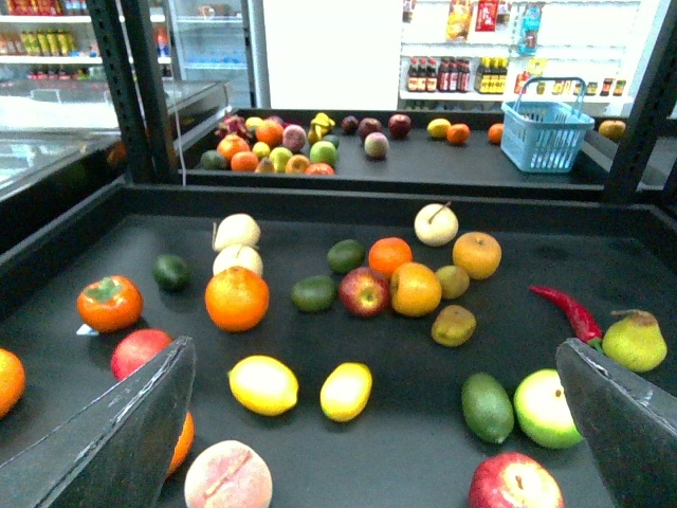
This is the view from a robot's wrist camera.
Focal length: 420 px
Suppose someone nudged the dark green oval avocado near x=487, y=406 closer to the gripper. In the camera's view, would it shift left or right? Left
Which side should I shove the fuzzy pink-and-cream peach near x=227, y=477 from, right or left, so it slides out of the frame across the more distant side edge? Left
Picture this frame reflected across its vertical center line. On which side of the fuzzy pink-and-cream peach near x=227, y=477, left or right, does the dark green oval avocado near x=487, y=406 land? Left
